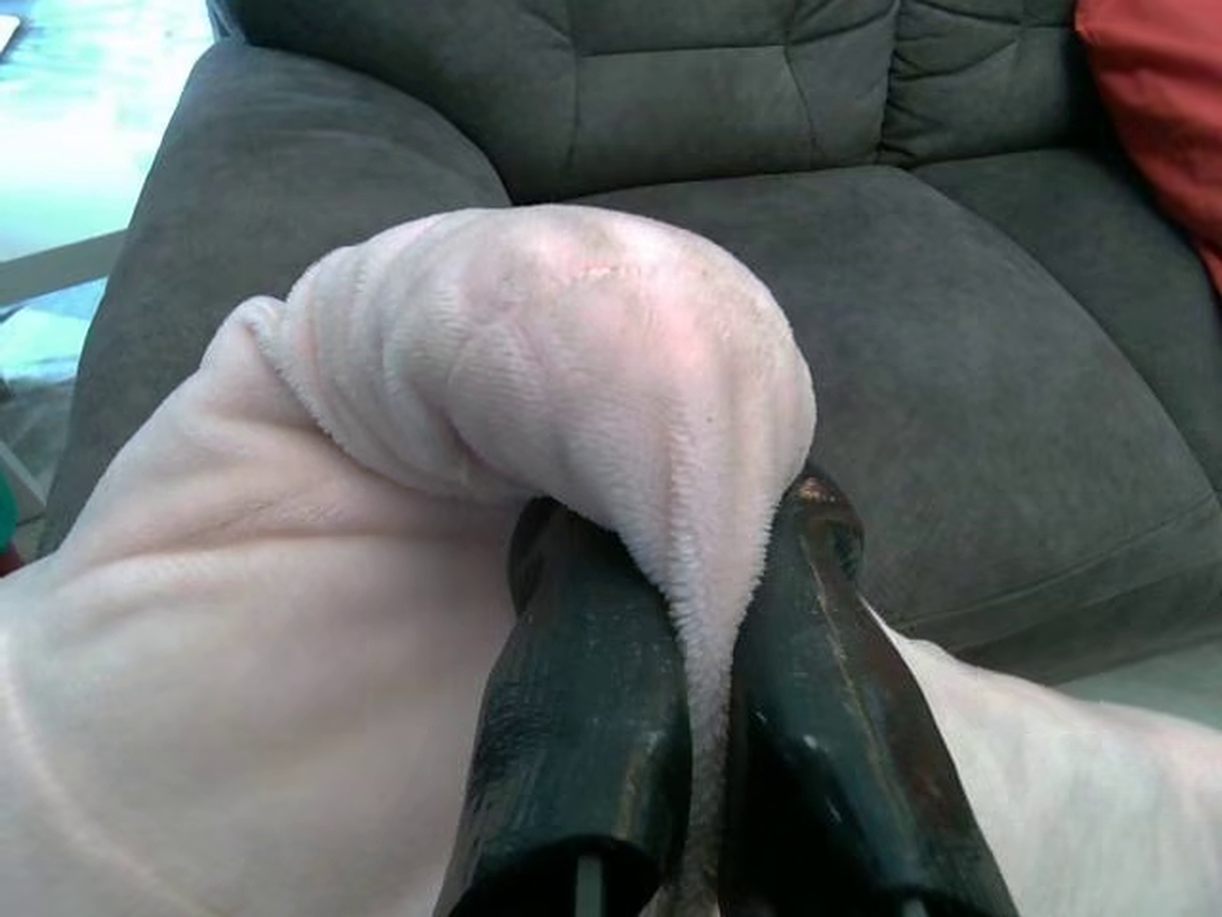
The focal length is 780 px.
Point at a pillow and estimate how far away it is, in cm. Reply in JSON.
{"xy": [1152, 48], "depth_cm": 78.4}
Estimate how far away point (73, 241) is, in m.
0.815
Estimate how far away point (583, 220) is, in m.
0.080
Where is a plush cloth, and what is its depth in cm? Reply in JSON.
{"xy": [249, 658], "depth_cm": 11.2}
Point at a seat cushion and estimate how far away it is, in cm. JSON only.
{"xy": [1037, 505], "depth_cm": 53.7}
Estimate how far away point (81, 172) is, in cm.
90.1
